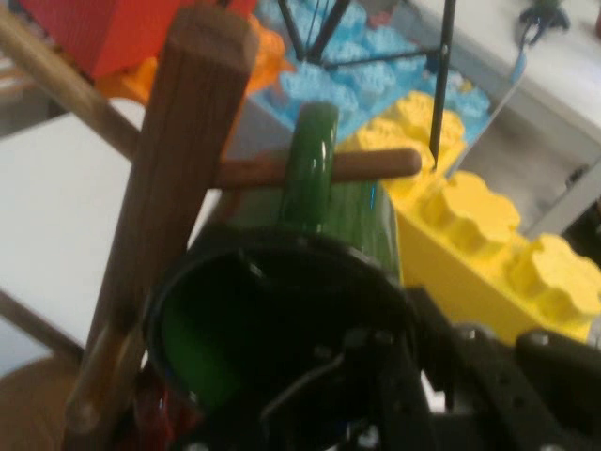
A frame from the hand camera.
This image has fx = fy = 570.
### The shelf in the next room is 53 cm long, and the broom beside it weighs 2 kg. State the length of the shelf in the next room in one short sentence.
The shelf in the next room is 53 cm long.

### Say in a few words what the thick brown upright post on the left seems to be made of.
Brown wood

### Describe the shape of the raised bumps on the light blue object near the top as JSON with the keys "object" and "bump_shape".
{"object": "light blue block", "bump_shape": "flower-like"}

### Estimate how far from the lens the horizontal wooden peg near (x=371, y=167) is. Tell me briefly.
Roughly 161 millimeters from the viewpoint.

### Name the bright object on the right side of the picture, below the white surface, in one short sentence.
It is a yellow toy-like block with flower-shaped bumps on top.

